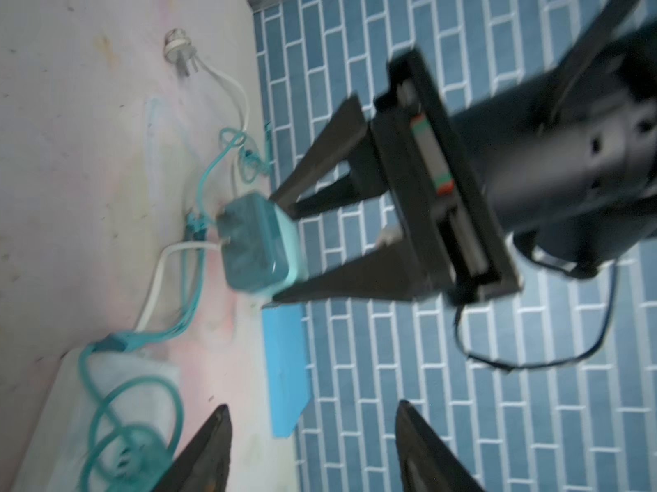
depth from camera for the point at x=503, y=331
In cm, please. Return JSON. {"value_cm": 49.8}
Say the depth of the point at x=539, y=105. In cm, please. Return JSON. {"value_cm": 11.2}
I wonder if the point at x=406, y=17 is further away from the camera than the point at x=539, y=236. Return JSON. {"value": true}
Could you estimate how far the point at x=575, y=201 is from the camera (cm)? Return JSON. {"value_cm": 11.9}
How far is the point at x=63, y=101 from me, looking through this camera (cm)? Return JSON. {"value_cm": 18.2}
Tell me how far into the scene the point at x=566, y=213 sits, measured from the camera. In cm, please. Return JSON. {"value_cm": 12.5}
